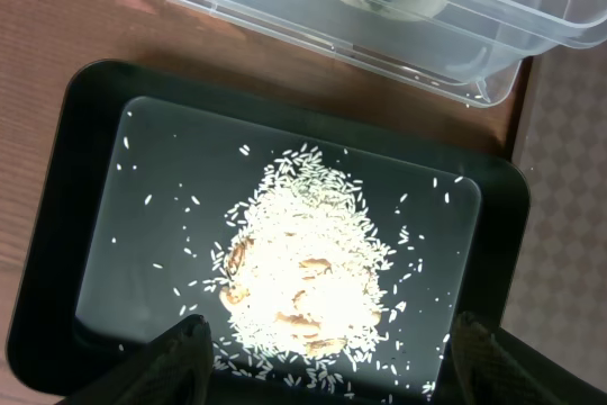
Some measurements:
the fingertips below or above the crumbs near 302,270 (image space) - below
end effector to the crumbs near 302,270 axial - 5 inches
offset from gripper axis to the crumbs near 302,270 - left: 1 inch, down: 3 inches
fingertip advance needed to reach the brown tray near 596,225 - 6 inches
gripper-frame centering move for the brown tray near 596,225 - right: 8 inches, down: 2 inches
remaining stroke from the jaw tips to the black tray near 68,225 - 5 inches
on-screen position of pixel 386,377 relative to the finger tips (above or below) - below
